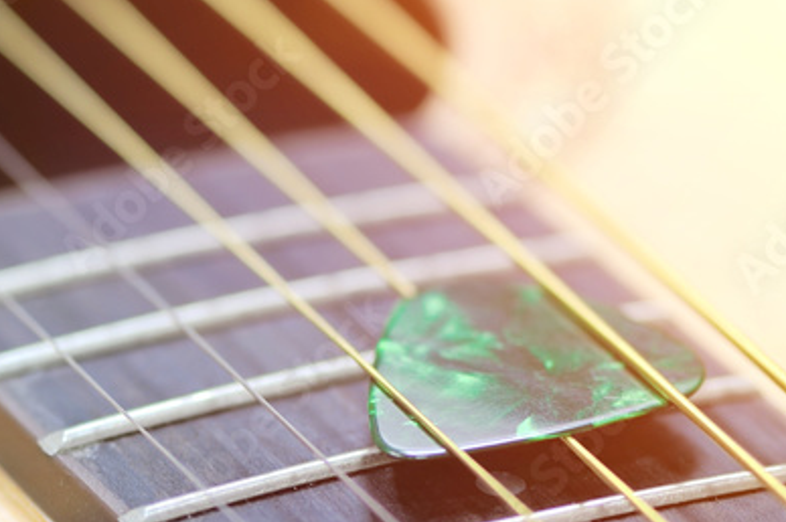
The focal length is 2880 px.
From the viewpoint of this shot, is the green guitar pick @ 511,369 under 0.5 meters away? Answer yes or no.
Yes.
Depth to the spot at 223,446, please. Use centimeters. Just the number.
24.4
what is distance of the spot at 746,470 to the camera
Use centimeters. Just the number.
24.4
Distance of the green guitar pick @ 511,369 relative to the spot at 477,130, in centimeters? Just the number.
5.8
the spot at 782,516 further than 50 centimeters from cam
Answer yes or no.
No.
